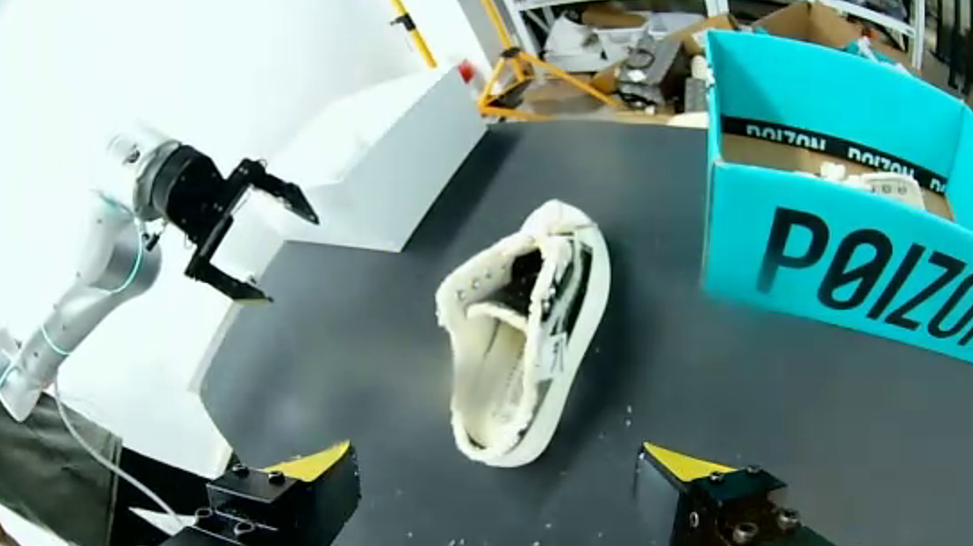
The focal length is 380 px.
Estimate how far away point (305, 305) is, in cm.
54.9
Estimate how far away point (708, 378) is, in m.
0.281
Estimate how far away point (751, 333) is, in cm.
28.2
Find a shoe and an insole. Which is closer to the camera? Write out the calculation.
Shoe: pixel (527, 323), depth ≈ 28.0 cm
Insole: pixel (491, 400), depth ≈ 31.4 cm
Comparison: 28.0 < 31.4
Closer to the camera: shoe
